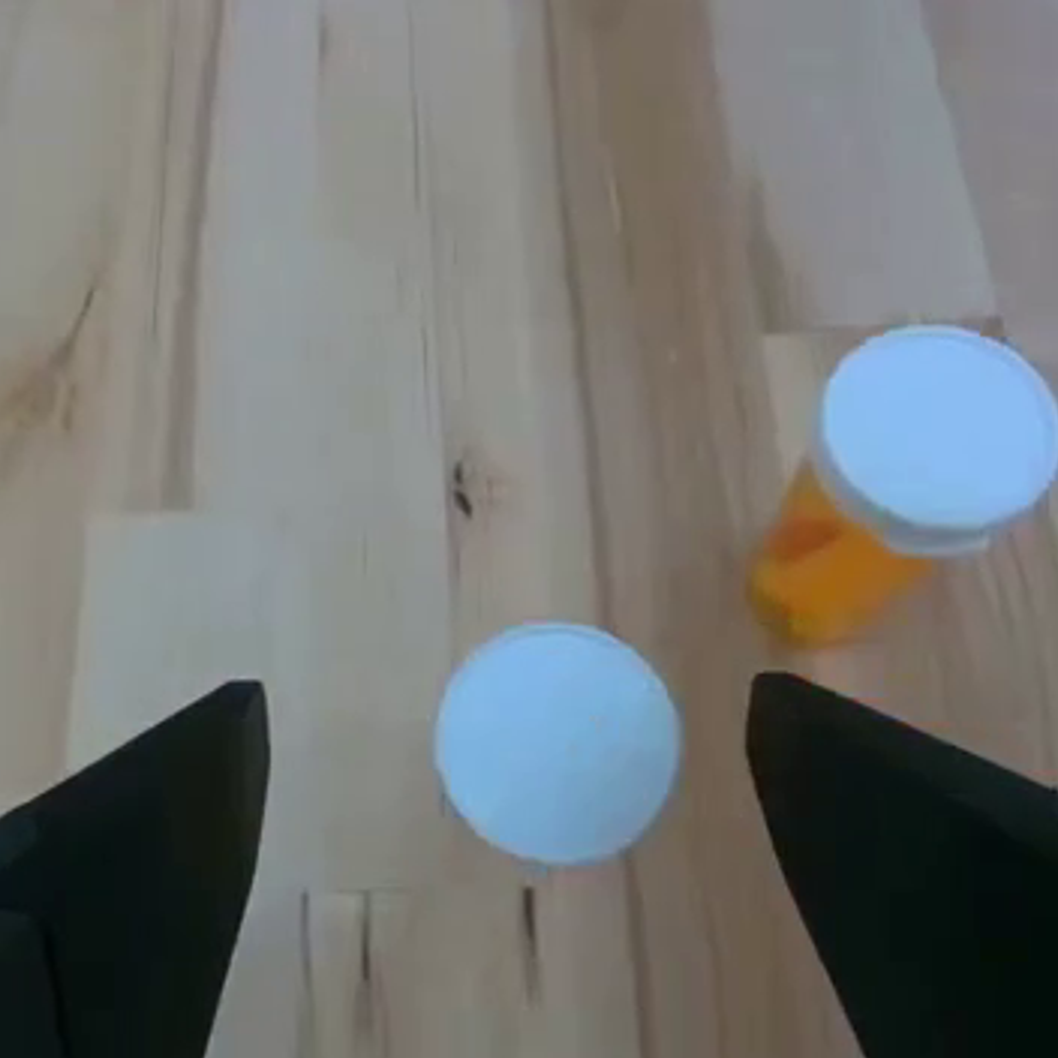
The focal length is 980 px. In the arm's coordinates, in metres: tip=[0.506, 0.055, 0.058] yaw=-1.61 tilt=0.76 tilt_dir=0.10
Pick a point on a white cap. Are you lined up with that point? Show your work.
White cap: at (560, 737)
Spot straight below the gripper: (501, 721)
Offset right in the image ≈ 0.006 m
Offset up in the image ≈ -0.004 m
Image right, in the arm's axes = (cos(yaw), sin(yaw)) = (cos(-1.61), sin(-1.61)) = (-0.039, -0.999)
Image up, in the arm's axes = (-sin(yaw), cos(yaw)) = (0.999, -0.039)
Move = offset right · image right + offset up · image up = 0.006 · (-0.039, -0.999) + (-0.004) · (0.999, -0.039) = (-0.004, -0.006) m
Goal = tip + move = (0.506, 0.055) + (-0.004, -0.006) = (0.502, 0.049) m
Length of the move = √((-0.004)² + (-0.006)²) = 0.007 m
Lined up (within 0.02 m)? 0.007 < 0.02, so yes
